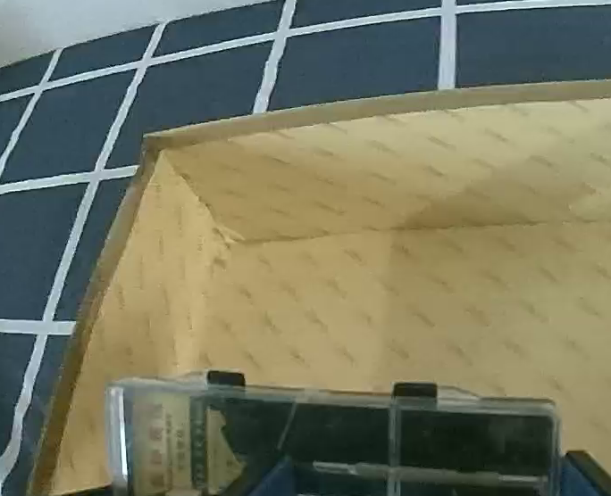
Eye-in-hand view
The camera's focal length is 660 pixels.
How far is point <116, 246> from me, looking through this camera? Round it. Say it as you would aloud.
Thirty-five centimetres

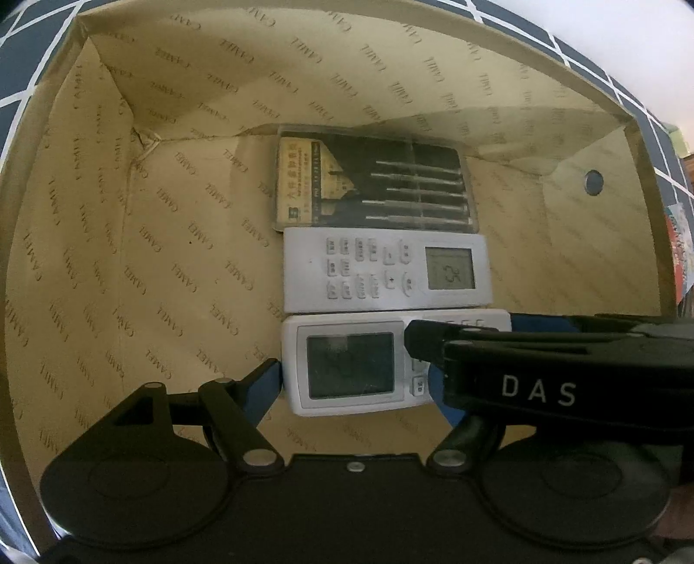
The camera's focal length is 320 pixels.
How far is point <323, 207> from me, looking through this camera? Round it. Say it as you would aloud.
Eighteen centimetres

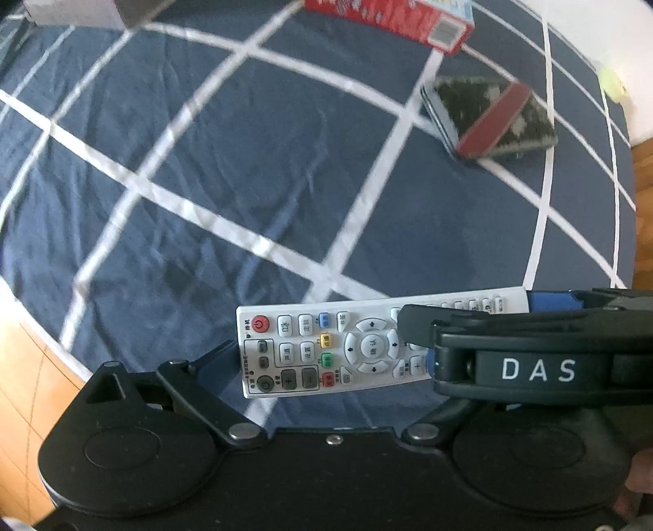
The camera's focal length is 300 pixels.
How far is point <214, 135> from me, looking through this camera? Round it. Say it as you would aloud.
Twenty centimetres

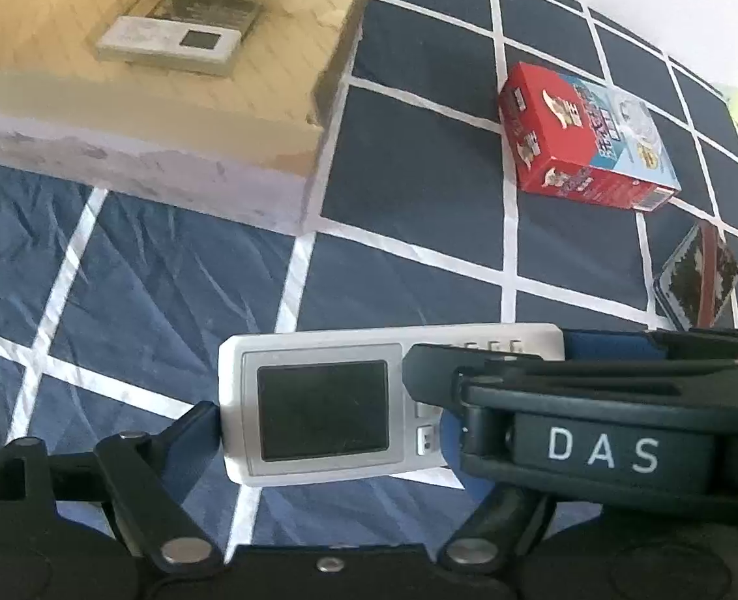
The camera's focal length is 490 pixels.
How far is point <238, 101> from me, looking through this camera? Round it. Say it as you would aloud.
Thirty-five centimetres

